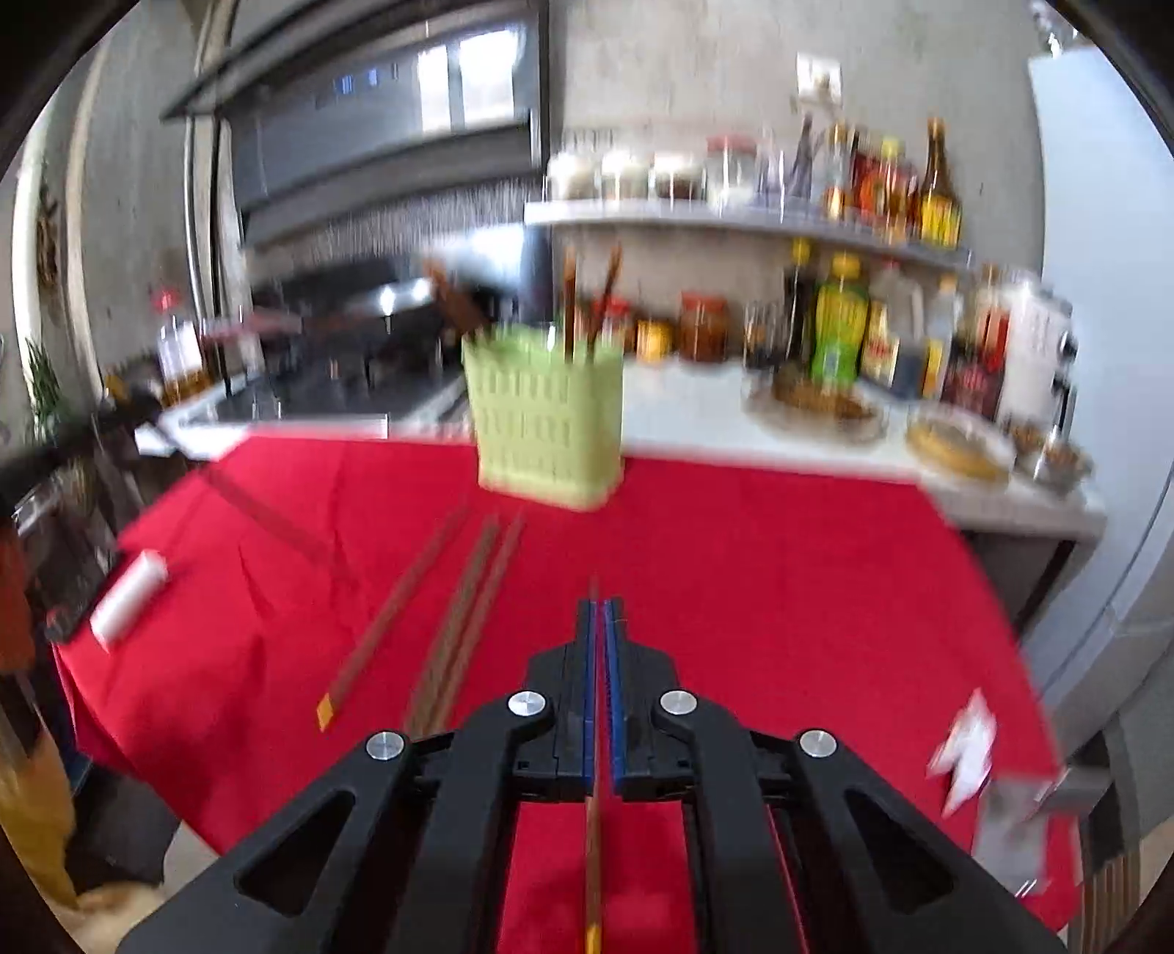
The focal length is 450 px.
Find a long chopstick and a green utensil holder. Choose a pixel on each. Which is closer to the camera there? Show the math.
Long chopstick: at (413, 574), depth ≈ 33.8 cm
Green utensil holder: at (548, 415), depth ≈ 38.6 cm
Comparison: 33.8 < 38.6
Closer: long chopstick
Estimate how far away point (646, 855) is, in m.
0.17
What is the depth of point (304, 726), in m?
0.21
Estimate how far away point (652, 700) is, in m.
0.08
